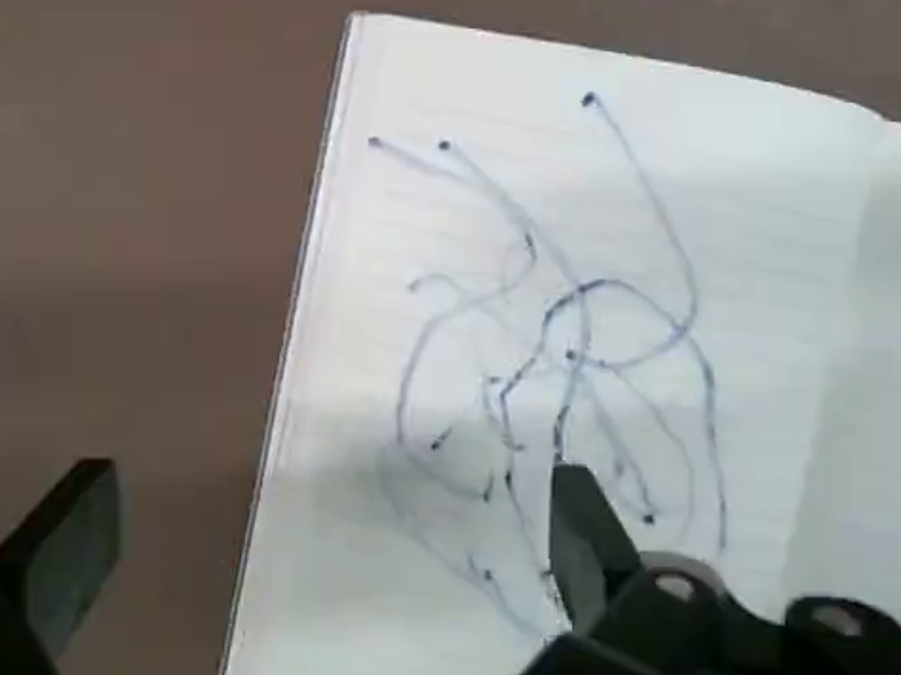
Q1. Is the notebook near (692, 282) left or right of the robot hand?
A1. right

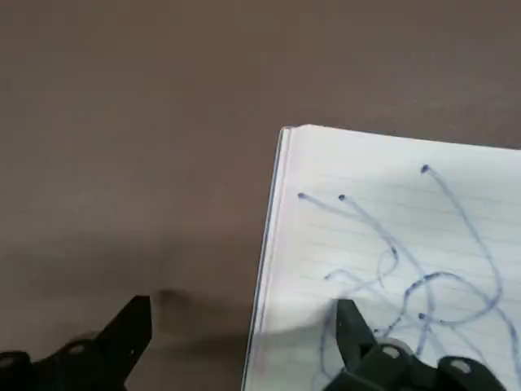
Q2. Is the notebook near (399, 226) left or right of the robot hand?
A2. right

